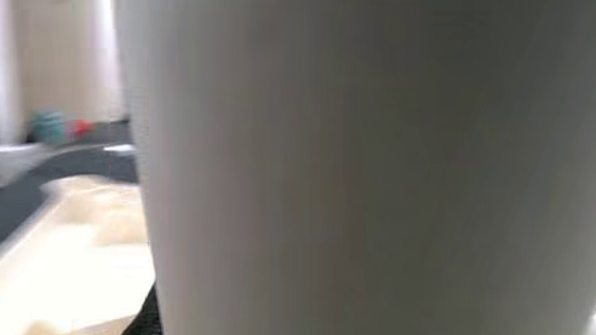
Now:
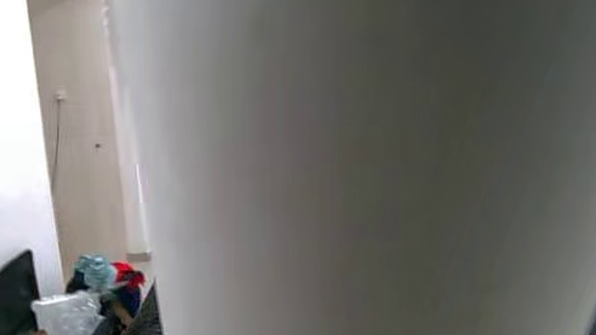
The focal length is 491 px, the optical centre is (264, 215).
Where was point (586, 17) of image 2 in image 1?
out of view
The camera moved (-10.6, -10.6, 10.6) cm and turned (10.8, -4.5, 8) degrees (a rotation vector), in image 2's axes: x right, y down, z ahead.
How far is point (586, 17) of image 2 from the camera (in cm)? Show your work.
Same point in image 1: out of view, so can't triangulate
Estimated depth ≈ 4.4 cm
